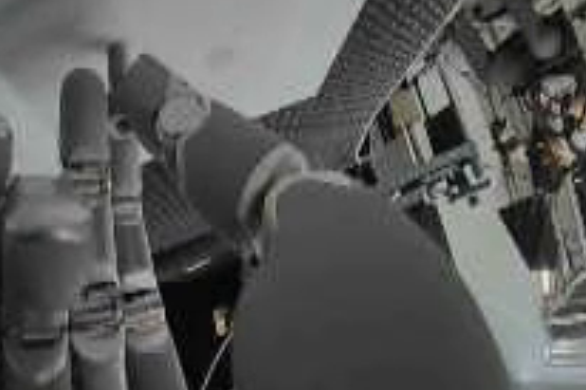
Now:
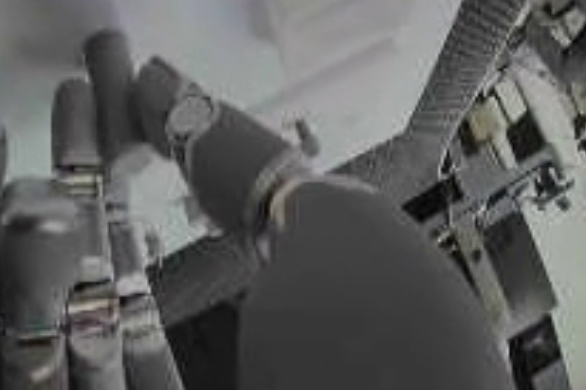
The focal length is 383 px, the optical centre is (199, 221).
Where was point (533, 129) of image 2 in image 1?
[454, 124]
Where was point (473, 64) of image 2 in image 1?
[399, 49]
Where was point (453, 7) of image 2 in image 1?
out of view
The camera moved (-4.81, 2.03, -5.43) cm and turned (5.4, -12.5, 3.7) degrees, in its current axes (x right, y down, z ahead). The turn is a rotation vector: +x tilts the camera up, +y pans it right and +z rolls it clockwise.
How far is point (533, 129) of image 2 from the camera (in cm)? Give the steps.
Match in image 1: (454, 124)
Lens distortion: too large to triangulate
Depth: about 106.3 cm
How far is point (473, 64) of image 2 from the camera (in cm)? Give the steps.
Match in image 1: (399, 49)
Lens distortion: too large to triangulate
Depth: about 28.2 cm
